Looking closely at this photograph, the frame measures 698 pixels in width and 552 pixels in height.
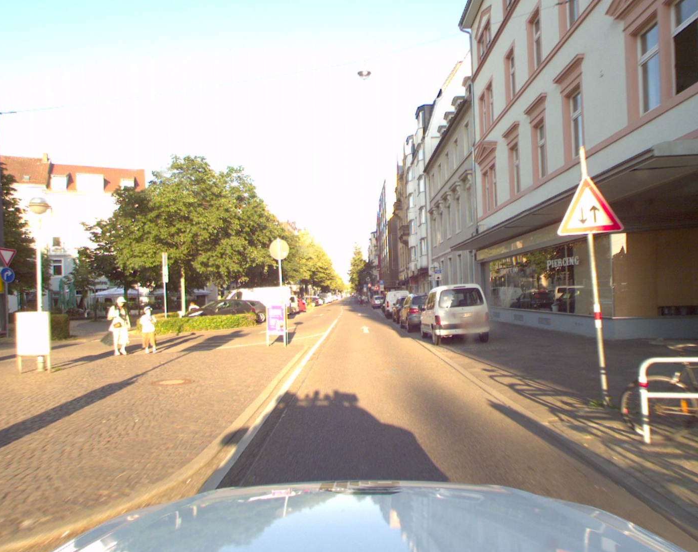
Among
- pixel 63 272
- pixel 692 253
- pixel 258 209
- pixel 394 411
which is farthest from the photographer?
pixel 63 272

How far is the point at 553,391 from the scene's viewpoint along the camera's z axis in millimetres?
7359

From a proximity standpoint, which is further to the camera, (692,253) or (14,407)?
(692,253)

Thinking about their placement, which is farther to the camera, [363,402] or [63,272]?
[63,272]

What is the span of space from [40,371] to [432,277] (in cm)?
3364

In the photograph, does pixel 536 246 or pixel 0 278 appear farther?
pixel 0 278

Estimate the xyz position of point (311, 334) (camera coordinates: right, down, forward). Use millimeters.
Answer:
(-1590, 2432, 20289)

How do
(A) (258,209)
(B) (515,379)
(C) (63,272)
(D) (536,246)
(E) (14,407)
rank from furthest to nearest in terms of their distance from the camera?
(C) (63,272), (A) (258,209), (D) (536,246), (B) (515,379), (E) (14,407)

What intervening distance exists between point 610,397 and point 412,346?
862 centimetres

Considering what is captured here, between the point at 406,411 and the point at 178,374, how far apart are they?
5.30m

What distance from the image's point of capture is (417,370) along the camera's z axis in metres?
10.0

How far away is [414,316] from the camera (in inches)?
784

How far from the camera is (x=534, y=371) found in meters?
9.16

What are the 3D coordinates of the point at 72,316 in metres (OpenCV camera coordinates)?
(-26.64, 3.89, 46.86)

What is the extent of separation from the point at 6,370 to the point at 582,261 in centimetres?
1529

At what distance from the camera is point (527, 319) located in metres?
18.9

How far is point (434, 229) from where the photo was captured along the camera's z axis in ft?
132

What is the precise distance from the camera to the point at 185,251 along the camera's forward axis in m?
26.1

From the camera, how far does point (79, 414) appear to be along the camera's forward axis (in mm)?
6490

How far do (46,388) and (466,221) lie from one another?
24.1 metres

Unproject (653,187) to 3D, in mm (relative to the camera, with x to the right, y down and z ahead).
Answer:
(6701, -1910, 10839)

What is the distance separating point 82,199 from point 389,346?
63556mm

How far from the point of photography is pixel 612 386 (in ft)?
24.1
